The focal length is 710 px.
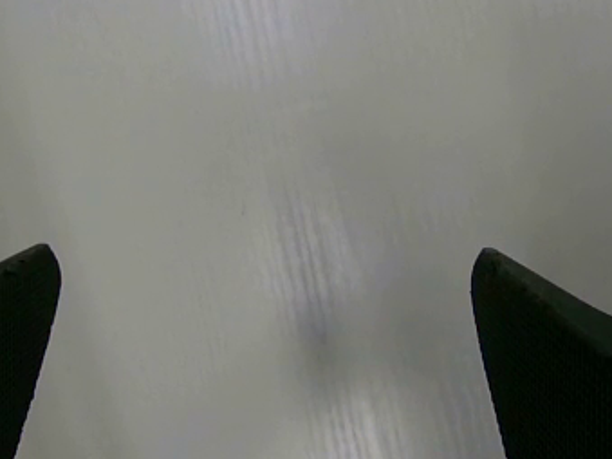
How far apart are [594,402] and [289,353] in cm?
20.6

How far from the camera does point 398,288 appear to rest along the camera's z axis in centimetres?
26.5

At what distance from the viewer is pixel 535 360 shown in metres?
0.112

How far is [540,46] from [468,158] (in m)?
0.043

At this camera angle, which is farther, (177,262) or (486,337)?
(177,262)

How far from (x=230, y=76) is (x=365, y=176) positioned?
0.063m

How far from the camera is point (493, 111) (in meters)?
0.233

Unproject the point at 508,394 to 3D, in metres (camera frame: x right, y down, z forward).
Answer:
(0.035, 0.029, 0.127)

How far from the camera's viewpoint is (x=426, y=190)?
249mm

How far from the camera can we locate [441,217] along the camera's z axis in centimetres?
25.0

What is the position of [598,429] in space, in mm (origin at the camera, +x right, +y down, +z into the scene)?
(36, 25, 90)

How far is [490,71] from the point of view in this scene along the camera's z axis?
9.02 inches

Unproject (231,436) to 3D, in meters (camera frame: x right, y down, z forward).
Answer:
(-0.032, 0.089, 0.315)

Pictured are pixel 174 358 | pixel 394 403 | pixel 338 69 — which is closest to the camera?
pixel 338 69

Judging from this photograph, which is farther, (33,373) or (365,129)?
(365,129)

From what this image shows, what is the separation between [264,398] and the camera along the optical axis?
0.991 ft

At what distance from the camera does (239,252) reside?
0.285 meters

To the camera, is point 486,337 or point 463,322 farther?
point 463,322

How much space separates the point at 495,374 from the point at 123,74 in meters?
0.201

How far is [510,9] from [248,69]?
95mm

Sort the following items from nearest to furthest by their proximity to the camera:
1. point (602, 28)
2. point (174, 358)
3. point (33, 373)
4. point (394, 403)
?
1. point (33, 373)
2. point (602, 28)
3. point (394, 403)
4. point (174, 358)

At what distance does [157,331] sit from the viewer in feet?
1.025
